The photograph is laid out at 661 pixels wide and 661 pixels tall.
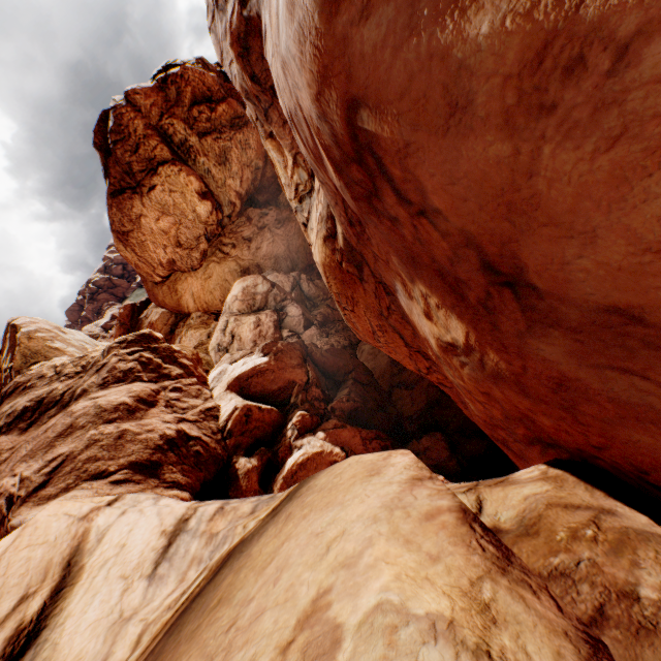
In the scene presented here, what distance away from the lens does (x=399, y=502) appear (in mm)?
2729

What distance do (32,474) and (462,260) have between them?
1973 centimetres

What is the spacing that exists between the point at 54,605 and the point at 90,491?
12.4 metres

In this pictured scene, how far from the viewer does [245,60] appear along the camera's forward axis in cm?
1041

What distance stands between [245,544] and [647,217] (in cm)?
446

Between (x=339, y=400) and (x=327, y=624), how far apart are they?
64.5ft

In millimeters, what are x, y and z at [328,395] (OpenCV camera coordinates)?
(-101, 4205, 21531)

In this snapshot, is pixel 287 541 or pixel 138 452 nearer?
pixel 287 541

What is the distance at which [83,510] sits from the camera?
5.11 metres

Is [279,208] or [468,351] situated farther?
[279,208]

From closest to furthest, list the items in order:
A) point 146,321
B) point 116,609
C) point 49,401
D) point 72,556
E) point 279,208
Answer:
point 116,609, point 72,556, point 49,401, point 279,208, point 146,321

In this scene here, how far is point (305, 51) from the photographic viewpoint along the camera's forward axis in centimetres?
428

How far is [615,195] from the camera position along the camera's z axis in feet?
8.11

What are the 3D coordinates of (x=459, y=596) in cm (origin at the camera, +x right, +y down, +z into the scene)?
(70, 145, 181)

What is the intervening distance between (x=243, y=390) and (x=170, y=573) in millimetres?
17479

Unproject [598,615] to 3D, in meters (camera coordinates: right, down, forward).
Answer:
(2.85, 3.03, 3.51)

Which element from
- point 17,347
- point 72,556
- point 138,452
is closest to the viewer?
point 72,556

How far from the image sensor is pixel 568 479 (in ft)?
18.1

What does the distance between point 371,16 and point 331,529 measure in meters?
4.81

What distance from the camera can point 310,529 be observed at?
2.82 m

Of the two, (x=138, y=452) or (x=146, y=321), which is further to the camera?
(x=146, y=321)

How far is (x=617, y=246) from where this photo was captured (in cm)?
270

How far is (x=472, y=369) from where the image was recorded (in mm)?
6484
